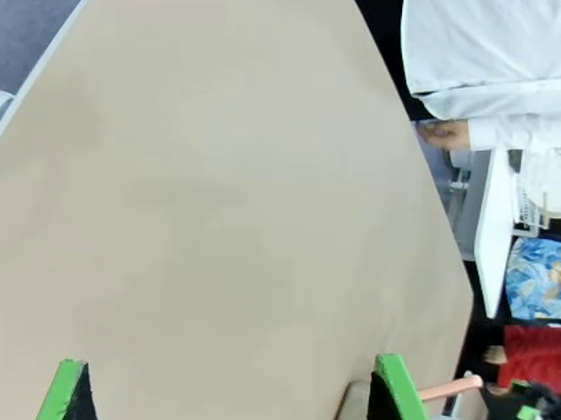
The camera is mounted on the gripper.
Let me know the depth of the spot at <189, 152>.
13.6 inches

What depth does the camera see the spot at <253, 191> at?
16.1 inches

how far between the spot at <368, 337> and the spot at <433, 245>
11.0 inches

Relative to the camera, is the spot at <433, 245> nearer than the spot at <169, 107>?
no

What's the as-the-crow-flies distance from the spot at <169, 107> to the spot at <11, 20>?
36.2 inches

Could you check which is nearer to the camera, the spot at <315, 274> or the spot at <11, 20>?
the spot at <315, 274>

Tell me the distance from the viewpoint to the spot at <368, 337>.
25.6 inches

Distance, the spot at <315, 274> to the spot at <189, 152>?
8.6 inches

